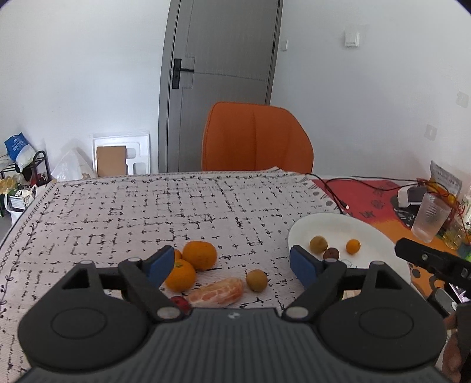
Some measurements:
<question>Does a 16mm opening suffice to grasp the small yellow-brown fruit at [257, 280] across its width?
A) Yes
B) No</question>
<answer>B</answer>
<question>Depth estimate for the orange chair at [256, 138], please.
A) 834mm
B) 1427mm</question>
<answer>A</answer>
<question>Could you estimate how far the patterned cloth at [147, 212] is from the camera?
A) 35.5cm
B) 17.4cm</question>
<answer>A</answer>
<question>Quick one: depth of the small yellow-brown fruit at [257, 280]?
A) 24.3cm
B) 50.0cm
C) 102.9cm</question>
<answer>A</answer>
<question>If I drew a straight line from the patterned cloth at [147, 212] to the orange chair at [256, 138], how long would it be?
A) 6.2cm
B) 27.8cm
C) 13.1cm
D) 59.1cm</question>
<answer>D</answer>
